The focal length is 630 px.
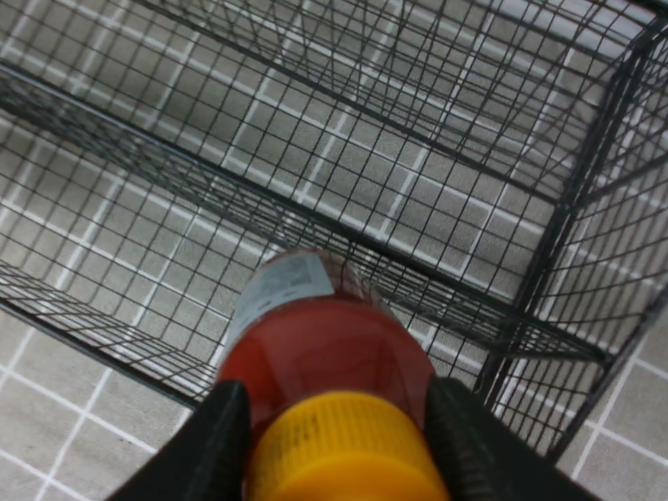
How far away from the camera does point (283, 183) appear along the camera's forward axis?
35.7 centimetres

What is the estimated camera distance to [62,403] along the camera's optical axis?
34.6 centimetres

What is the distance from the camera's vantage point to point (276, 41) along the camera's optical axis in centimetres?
36.7

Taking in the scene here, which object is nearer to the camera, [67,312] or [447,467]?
[447,467]

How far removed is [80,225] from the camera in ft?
1.176

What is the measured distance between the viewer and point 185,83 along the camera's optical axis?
0.365m

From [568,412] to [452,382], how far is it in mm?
261

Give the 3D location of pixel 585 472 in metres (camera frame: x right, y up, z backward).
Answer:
(0.132, -0.116, -0.335)

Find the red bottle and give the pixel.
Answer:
[316,340]

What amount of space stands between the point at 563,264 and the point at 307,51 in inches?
7.36

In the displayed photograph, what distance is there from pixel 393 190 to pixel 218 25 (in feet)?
0.460

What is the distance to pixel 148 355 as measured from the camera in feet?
1.128

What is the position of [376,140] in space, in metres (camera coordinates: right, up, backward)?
(0.024, 0.062, -0.359)

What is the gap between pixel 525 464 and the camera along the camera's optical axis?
0.278 feet

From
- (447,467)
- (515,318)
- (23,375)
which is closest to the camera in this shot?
(447,467)

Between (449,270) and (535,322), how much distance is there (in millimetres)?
131

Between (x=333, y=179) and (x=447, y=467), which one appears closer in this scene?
(x=447, y=467)

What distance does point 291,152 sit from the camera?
1.179 feet
